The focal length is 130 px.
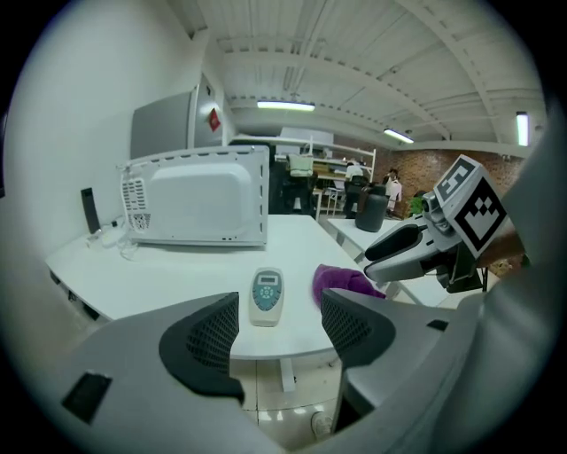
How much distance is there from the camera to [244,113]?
2888mm

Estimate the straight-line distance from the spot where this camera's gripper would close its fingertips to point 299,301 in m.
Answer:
0.133

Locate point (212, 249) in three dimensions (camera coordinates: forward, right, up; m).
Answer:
(0.349, -0.196, -0.070)

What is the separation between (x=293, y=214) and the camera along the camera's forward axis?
75.91 inches

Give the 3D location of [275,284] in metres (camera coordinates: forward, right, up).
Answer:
(0.219, -0.010, -0.103)

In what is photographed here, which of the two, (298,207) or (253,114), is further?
(253,114)

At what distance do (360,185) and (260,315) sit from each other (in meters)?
2.440

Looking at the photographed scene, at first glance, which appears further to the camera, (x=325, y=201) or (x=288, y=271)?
(x=325, y=201)

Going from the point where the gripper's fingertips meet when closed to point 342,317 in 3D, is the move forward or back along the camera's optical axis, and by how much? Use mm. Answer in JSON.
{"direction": "back", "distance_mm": 44}

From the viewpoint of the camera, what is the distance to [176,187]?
24.7cm

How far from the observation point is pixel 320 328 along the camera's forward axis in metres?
0.165

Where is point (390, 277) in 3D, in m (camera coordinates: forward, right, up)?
(0.136, 0.138, -0.068)

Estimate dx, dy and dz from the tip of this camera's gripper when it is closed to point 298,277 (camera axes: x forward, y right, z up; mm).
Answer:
(160, 27, -59)

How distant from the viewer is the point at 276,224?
551 millimetres

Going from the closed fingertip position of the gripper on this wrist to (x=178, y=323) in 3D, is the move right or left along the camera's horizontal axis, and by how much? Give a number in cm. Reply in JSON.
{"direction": "left", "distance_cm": 5.1}

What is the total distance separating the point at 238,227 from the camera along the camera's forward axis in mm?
312

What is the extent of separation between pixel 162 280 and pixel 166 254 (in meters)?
0.114

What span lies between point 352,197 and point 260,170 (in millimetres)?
2400

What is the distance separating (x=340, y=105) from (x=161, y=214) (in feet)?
13.412

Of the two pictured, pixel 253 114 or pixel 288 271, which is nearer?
pixel 288 271

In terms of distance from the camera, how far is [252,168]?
0.279m

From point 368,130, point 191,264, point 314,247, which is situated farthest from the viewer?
point 368,130

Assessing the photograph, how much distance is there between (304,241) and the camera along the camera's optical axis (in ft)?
1.392

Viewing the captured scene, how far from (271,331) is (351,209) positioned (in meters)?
2.585

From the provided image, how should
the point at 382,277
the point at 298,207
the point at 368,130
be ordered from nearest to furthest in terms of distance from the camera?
the point at 382,277
the point at 298,207
the point at 368,130

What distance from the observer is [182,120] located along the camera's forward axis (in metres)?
0.541

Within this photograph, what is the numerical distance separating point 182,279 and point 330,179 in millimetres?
3652
